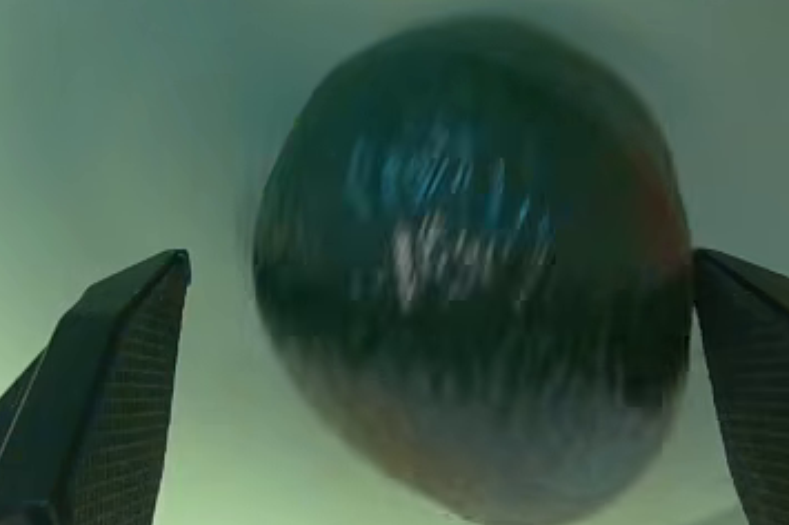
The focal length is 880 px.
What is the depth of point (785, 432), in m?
0.098
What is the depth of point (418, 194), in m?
0.106
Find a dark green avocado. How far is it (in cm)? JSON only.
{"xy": [474, 263], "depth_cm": 10.5}
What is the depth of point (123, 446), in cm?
9.7
